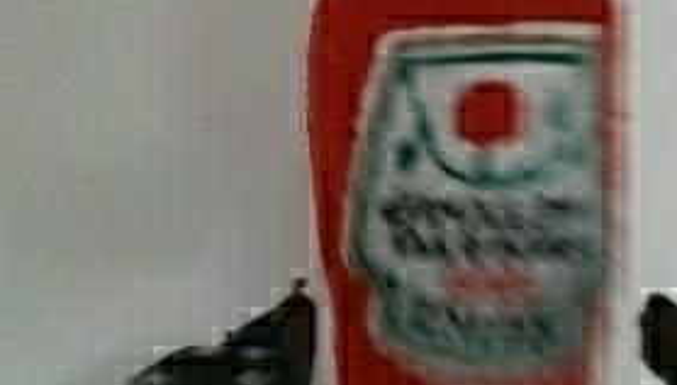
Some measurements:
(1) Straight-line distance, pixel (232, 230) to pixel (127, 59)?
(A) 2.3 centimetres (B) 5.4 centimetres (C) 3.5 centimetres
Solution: (B) 5.4 centimetres
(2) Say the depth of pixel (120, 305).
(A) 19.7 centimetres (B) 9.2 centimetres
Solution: (A) 19.7 centimetres
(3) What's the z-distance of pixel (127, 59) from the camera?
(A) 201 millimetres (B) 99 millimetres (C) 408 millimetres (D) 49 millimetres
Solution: (A) 201 millimetres
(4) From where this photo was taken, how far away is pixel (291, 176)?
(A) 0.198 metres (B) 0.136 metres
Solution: (A) 0.198 metres
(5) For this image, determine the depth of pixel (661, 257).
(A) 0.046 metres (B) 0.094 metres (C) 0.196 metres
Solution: (C) 0.196 metres
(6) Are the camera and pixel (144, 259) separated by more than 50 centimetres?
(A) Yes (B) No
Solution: (B) No
